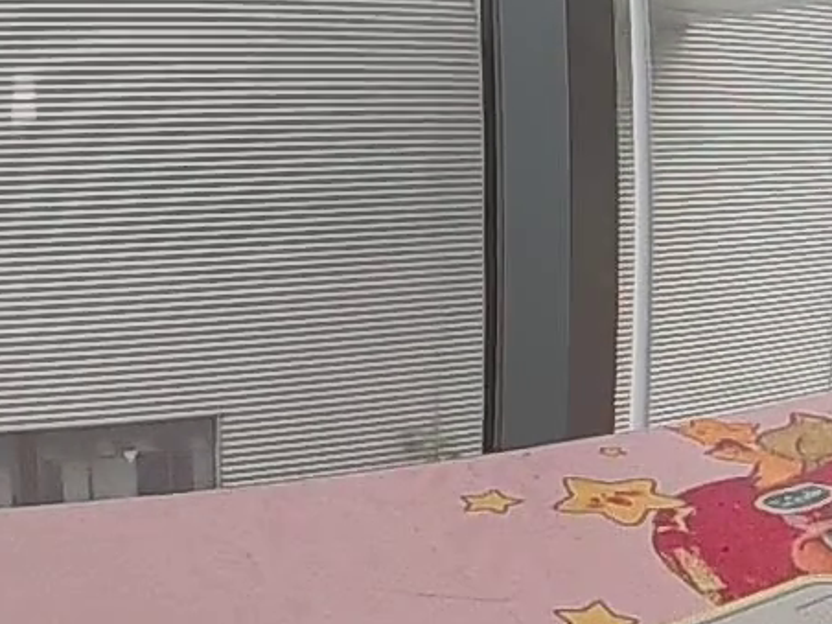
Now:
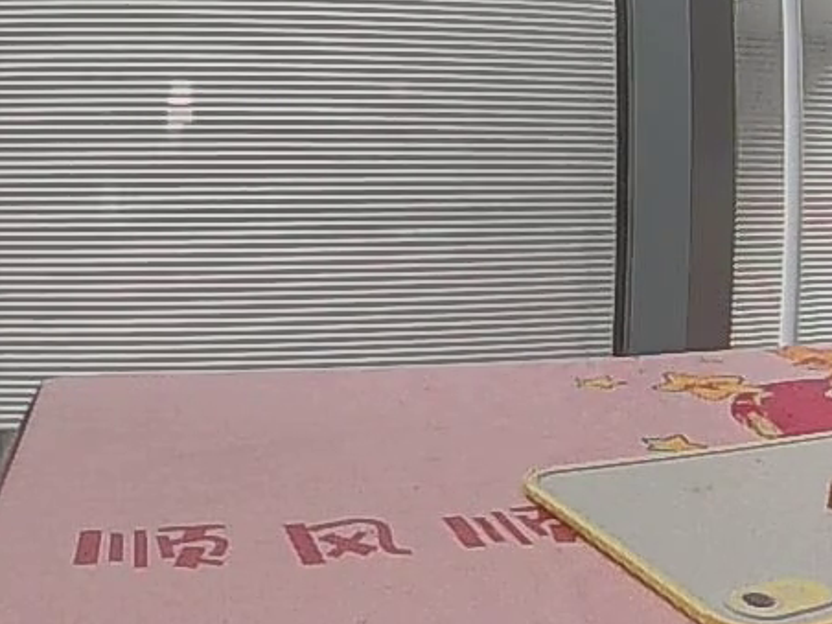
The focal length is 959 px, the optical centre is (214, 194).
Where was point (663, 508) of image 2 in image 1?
out of view
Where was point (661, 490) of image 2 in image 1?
out of view
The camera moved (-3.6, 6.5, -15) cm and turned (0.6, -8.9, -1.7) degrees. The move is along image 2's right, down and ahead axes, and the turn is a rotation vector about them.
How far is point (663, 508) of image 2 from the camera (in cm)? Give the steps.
Same point in image 1: out of view, so can't triangulate
Depth by eye ≈ 42.2 cm
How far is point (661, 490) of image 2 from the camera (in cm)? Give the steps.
Same point in image 1: out of view, so can't triangulate
Depth by eye ≈ 44.7 cm
